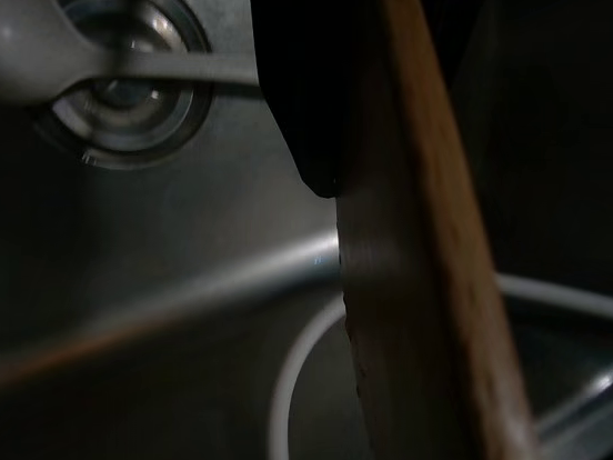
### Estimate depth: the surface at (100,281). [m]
About 0.260 metres from the camera.

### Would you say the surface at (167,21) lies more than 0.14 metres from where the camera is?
Yep.

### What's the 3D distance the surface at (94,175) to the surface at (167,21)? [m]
The distance is about 0.093 metres.

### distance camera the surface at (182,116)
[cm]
Roughly 25.5 centimetres.

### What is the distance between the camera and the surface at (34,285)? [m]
I'd estimate 0.246 metres.

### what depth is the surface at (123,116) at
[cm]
Around 24.0 centimetres.

